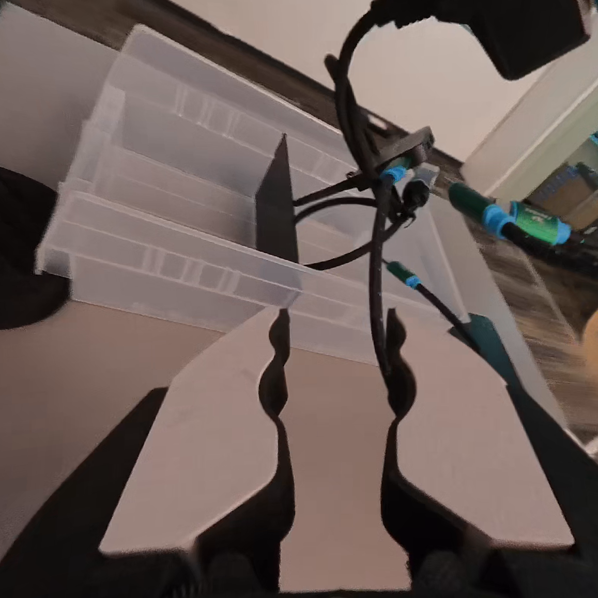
measured distance the point at 359,487 to the point at 14,564 (millimetres)	279
the point at 14,564 depth (millimetres)	62
which nearer the point at 359,487 or the point at 201,121	point at 359,487
